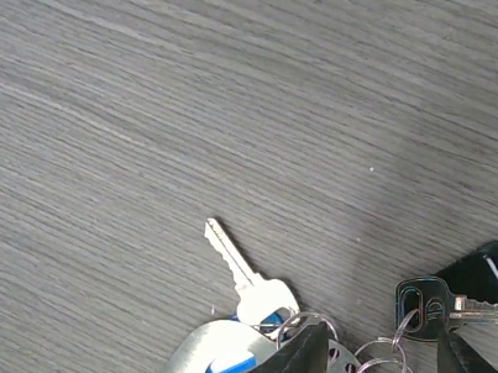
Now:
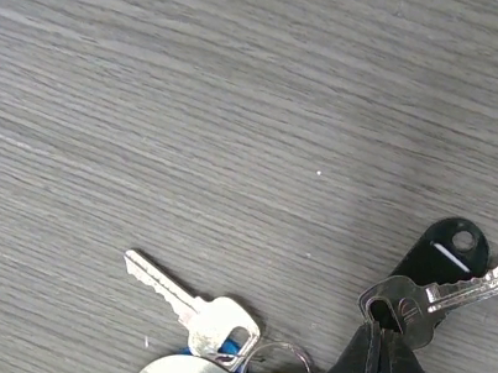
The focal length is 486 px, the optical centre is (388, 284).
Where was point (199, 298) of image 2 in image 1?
[258, 274]
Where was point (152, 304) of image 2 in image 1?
[221, 277]
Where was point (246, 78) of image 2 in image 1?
[315, 87]
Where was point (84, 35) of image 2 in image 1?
[183, 48]
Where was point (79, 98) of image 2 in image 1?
[174, 99]
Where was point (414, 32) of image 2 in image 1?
[460, 53]
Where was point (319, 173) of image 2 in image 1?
[372, 169]
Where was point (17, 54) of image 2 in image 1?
[128, 63]
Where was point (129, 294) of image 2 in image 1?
[201, 267]
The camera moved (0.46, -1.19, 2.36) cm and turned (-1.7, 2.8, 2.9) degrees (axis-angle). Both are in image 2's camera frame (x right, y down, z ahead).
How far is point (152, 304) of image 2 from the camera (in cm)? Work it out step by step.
Same point in image 1: (221, 277)
Lens distortion: small
Without the rotation = (221, 277) rotated by (1.7, -2.8, -2.9) degrees = (193, 272)
Shift in x = 193 - 152 = 41 px
Pixels from centre = 193 - 388 = -195 px
Depth = (focal length × move right - pixels from centre × move ahead) / shift = (486 × 0.46 - (-195) × 2.36) / 41 = (223.56 - (-460.2)) / 41 = 683.76 / 41 = 16.7 cm
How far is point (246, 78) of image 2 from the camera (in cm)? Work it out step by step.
Same point in image 1: (315, 87)
Lens distortion: small
Without the rotation = (315, 87) rotated by (1.7, -2.8, -2.9) degrees = (279, 73)
Shift in x = 279 - 246 = 33 px
Pixels from centre = 279 - 388 = -109 px
Depth = (focal length × move right - pixels from centre × move ahead) / shift = (486 × 0.46 - (-109) × 2.36) / 33 = (223.56 - (-257.24)) / 33 = 480.8 / 33 = 14.6 cm
